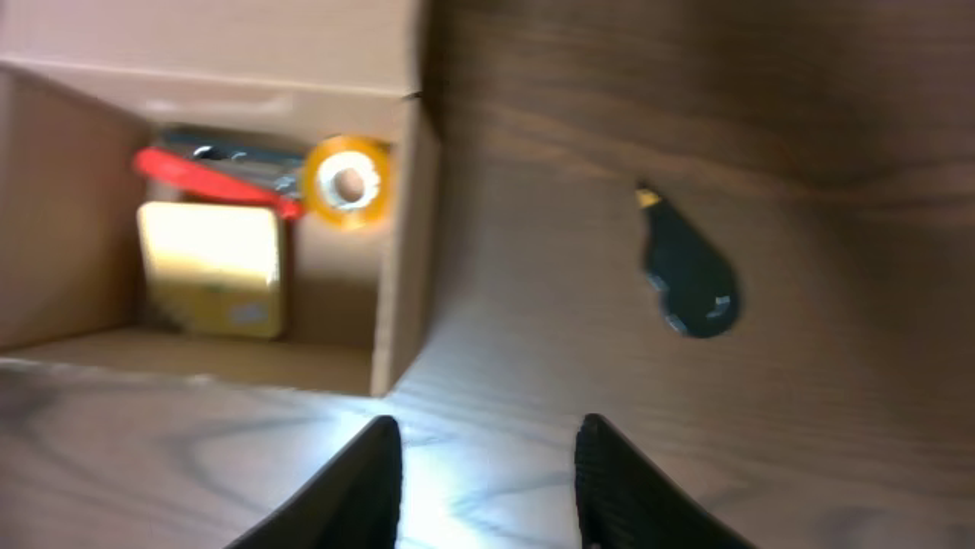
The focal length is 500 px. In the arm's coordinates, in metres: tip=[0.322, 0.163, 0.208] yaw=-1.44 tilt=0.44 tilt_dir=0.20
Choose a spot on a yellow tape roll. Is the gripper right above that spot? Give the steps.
Yellow tape roll: at (346, 174)
Where the gripper would land: (495, 329)
Gap right in the picture ≈ -0.091 m
Gap up in the picture ≈ 0.096 m
Picture right, in the arm's axes = (cos(yaw), sin(yaw)) = (cos(-1.44), sin(-1.44)) = (0.130, -0.991)
Picture up, in the arm's axes = (-sin(yaw), cos(yaw)) = (0.991, 0.130)
Move = gap right * picture right + gap up * picture up = -0.091 * (0.130, -0.991) + 0.096 * (0.991, 0.130) = (0.083, 0.103) m
Goal = tip + move = (0.322, 0.163) + (0.083, 0.103) = (0.405, 0.266) m
Distance to move = sqrt(0.083^2 + 0.103^2) = 0.132 m
Lined up (within 0.02 m)? 0.132 >= 0.02, so no
